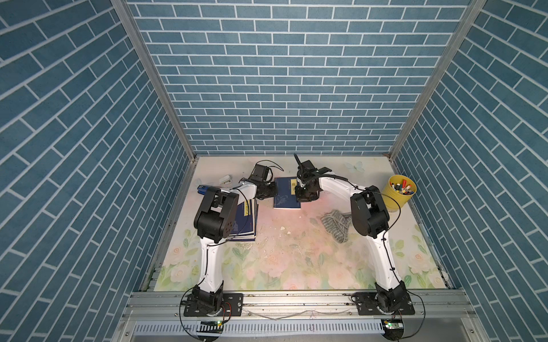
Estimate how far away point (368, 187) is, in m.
0.632
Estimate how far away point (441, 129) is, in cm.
89.2
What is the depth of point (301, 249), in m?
0.884
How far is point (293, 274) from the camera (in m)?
0.825
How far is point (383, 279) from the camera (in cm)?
64.8
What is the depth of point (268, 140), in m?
1.186
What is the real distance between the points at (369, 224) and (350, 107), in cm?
64.1
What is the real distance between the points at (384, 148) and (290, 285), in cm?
92.1
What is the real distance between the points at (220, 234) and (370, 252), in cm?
46.0
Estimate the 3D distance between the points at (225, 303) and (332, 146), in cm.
93.3
